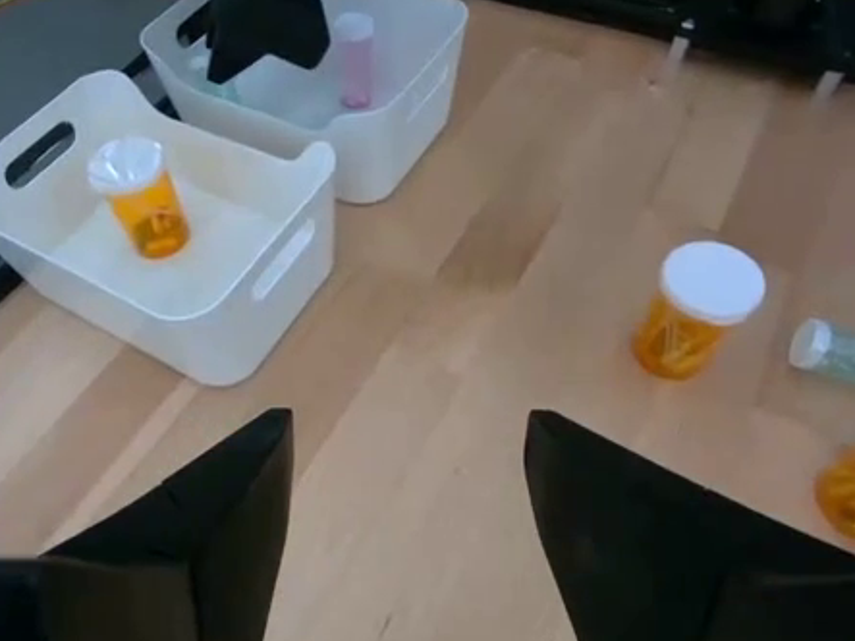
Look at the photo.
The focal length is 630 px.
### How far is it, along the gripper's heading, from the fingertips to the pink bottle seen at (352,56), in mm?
around 396mm

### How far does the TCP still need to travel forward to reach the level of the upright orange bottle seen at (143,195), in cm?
around 27.5cm

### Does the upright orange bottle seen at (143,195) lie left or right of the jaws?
left

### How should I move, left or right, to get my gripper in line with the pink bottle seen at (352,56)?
left

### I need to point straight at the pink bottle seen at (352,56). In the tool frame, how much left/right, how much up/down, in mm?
left 11mm and up 94mm

